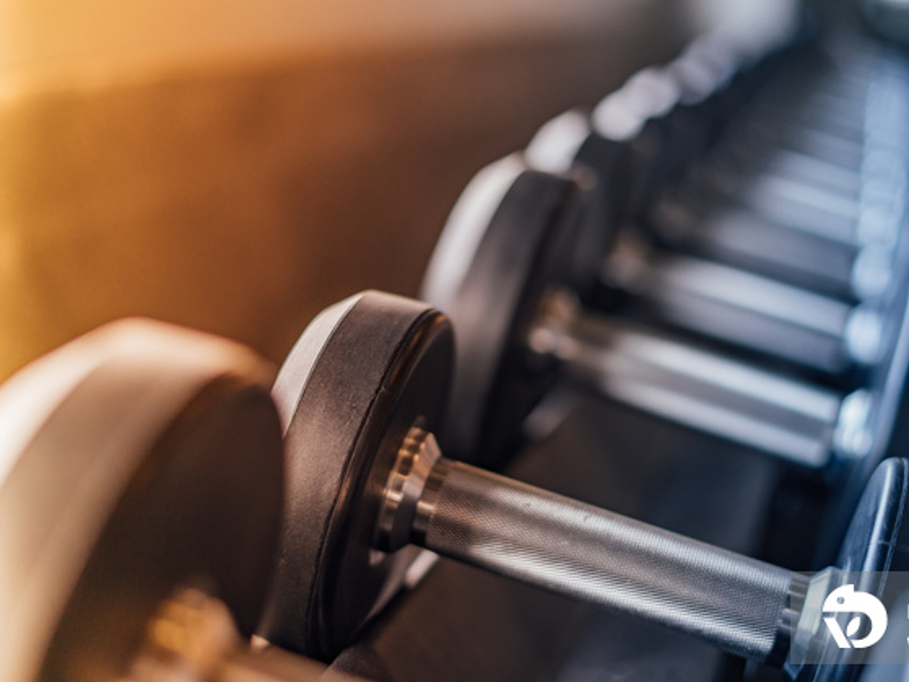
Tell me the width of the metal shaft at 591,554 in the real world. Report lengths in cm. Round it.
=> 3cm
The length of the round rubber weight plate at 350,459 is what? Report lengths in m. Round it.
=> 0.12m
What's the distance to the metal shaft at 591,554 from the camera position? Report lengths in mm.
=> 434mm
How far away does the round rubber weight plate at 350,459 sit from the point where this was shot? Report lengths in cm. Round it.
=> 39cm
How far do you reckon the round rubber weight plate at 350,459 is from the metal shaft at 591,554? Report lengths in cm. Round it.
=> 10cm
